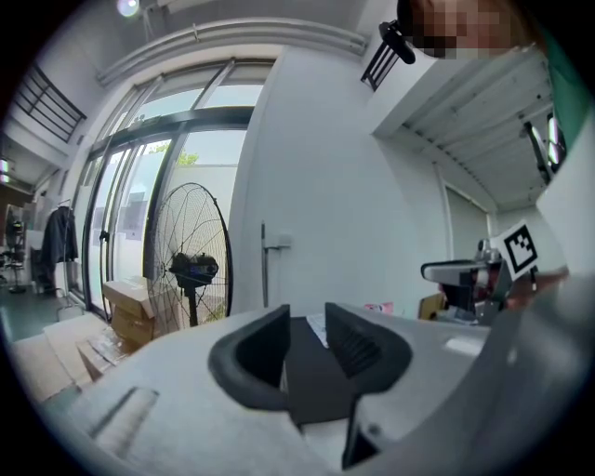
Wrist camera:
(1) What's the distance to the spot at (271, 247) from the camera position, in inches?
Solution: roughly 33.9 in
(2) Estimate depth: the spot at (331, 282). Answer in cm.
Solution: roughly 93.0 cm
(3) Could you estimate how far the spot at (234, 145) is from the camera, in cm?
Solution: roughly 123.2 cm
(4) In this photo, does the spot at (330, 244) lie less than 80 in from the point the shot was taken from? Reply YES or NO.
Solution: YES
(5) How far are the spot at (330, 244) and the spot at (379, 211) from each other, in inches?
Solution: roughly 20.8 in
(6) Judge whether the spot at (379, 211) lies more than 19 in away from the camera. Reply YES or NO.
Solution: YES
